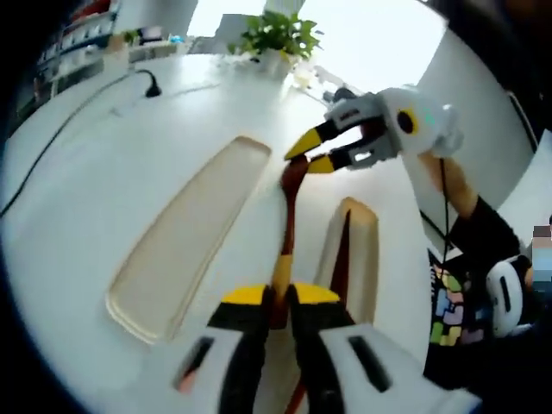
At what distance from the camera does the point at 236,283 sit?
0.382 feet

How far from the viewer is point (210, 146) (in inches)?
7.93

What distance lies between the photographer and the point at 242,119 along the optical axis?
0.28 metres

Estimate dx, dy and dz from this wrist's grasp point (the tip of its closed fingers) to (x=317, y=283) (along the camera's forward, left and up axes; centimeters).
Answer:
(1.4, -3.3, -1.6)

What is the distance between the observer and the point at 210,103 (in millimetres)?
280

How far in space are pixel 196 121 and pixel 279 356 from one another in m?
0.29

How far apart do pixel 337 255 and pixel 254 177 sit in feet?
0.39

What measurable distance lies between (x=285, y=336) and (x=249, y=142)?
0.731 feet

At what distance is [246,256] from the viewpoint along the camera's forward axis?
13.3 cm

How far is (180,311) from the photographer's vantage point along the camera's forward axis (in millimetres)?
88

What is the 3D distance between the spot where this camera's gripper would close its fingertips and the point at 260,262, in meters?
0.02

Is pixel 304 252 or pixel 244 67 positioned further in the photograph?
pixel 244 67

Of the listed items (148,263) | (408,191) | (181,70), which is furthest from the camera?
(181,70)

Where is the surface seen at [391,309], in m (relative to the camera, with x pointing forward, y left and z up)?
(0.140, -0.115, -0.111)

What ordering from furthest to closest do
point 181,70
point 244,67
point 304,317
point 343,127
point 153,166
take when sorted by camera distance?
point 244,67 > point 181,70 > point 343,127 > point 153,166 > point 304,317

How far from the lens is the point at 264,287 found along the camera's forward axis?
0.11 m

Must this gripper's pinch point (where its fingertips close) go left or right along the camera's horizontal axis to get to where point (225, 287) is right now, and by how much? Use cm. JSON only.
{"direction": "left", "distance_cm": 3.6}

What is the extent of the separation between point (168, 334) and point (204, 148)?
7.54 inches

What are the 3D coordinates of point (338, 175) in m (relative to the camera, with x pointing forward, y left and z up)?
(0.263, -0.086, 0.043)

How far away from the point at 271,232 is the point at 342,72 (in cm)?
239.4

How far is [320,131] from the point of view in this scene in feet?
0.59

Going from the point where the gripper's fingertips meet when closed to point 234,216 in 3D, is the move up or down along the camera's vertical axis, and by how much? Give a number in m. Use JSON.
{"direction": "up", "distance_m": 0.040}

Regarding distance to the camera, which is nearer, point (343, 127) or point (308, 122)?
point (343, 127)

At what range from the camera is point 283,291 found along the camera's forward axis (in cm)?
11.7

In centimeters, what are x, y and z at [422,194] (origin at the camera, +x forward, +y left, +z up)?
(209.7, -209.7, 13.6)

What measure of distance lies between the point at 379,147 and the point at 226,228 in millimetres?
186

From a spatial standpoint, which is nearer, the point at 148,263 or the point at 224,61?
the point at 148,263
